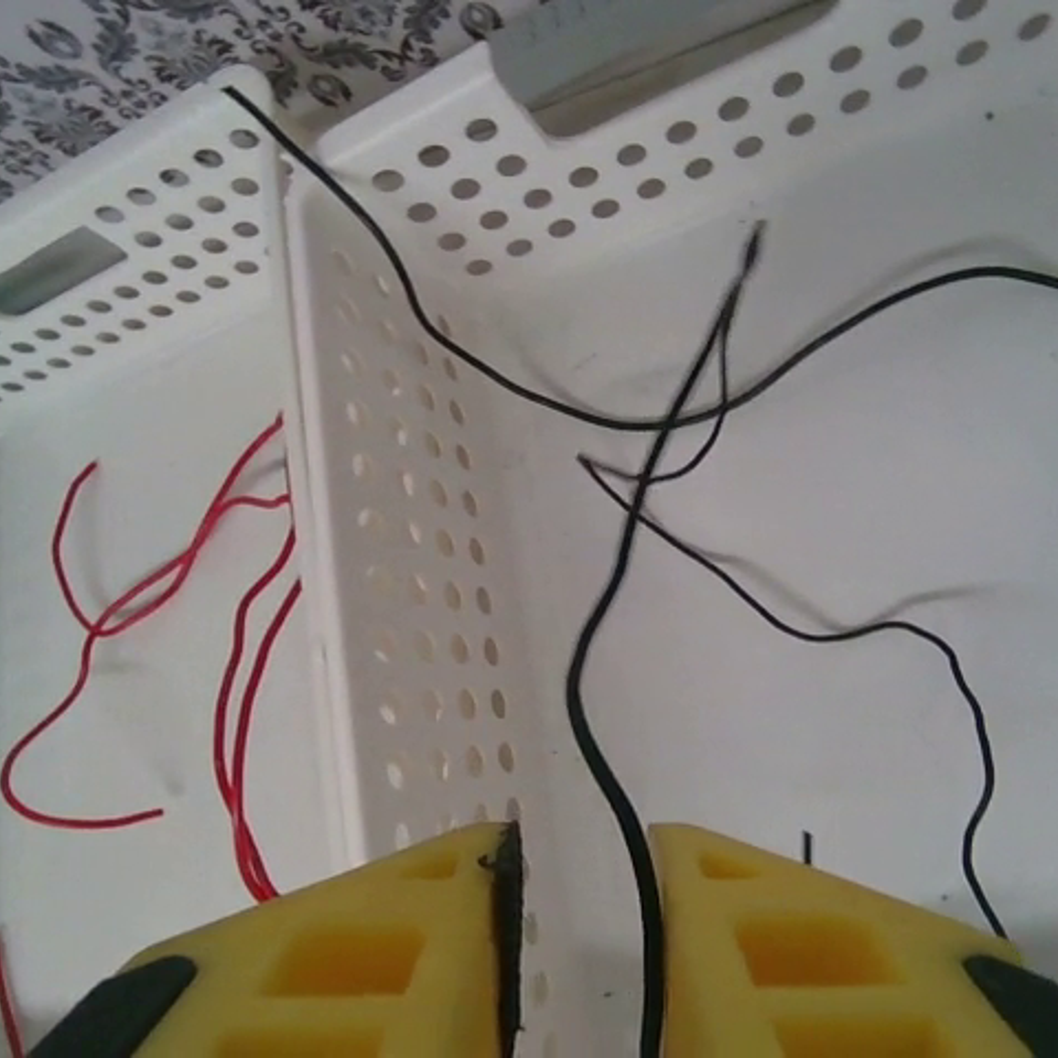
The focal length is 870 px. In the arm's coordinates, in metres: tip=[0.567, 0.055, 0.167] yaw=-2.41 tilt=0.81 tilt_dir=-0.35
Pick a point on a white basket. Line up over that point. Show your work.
White basket: at (944, 463)
Going straight down, the gripper lands at: (826, 799)
Error right in the image ≈ 0.035 m
Error up in the image ≈ 0.084 m
Image right, in the arm's axes = (cos(yaw), sin(yaw)) = (cos(-2.41), sin(-2.41)) = (-0.744, -0.668)
Image up, in the arm's axes = (-sin(yaw), cos(yaw)) = (0.668, -0.744)
Move = error right × image right + error up × image up = 0.035 × (-0.744, -0.668) + 0.084 × (0.668, -0.744) = (0.030, -0.086) m
Target = tip + move = (0.567, 0.055) + (0.030, -0.086) = (0.597, -0.031) m
Length of the move = √(0.030² + (-0.086)²) = 0.091 m
Lined up before the move (within 0.02 m)? 0.091 ≥ 0.02, so no
